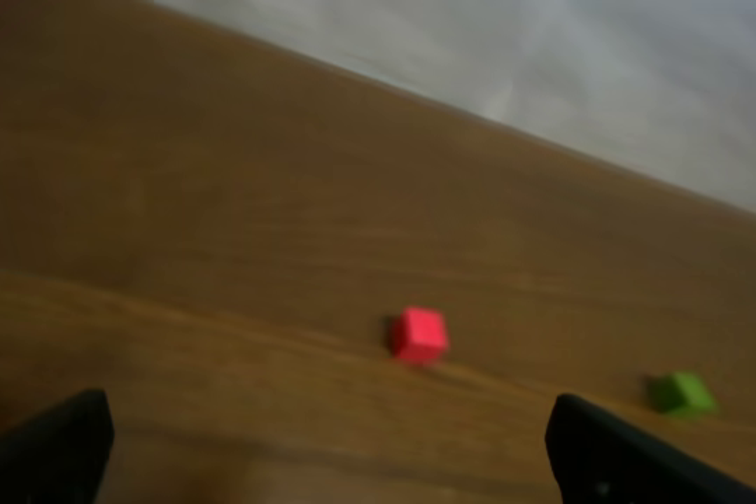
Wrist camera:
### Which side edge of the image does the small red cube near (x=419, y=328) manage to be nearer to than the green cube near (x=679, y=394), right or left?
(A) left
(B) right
A

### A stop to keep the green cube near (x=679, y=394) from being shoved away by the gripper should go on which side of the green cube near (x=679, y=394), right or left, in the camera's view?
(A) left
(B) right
B

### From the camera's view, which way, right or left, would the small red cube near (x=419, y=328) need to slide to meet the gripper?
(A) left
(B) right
A

